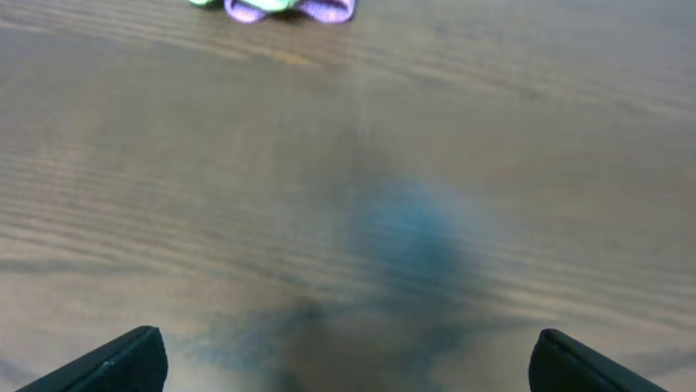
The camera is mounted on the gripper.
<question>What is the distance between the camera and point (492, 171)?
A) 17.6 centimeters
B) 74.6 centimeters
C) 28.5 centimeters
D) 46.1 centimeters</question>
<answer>C)</answer>
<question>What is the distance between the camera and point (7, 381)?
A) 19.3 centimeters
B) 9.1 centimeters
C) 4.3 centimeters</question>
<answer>A)</answer>
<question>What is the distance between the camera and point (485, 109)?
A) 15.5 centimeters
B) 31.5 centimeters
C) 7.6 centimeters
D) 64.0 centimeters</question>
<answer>B)</answer>
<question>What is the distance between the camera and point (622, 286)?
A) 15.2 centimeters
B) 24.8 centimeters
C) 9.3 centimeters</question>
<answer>B)</answer>
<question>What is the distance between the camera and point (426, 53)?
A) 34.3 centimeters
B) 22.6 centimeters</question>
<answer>A)</answer>
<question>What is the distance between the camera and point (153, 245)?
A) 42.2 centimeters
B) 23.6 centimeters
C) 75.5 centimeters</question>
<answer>B)</answer>
